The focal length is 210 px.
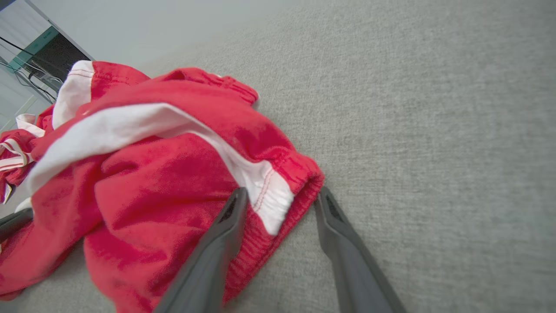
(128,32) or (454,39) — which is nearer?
(454,39)

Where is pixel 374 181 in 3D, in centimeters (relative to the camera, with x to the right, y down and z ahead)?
(4.1, 0.4, 9.0)

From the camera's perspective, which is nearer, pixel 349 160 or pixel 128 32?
pixel 349 160

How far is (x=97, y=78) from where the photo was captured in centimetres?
20.8

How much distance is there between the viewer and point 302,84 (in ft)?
0.47

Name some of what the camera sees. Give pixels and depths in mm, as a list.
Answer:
- garment (165, 165): 88 mm

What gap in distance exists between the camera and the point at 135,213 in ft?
0.30

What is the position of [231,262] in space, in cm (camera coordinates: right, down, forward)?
(-2.0, 3.9, 9.3)

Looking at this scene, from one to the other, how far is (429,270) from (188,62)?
30.4 cm

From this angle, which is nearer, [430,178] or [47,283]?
[430,178]

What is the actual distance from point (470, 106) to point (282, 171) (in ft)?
0.28

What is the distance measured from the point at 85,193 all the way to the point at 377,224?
138mm

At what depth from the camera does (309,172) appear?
91 mm

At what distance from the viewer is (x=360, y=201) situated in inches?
3.46

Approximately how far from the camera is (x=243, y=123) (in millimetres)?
91

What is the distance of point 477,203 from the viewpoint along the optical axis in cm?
7.2

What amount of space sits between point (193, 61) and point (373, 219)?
269 millimetres

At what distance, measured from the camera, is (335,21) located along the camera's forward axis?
0.17 m
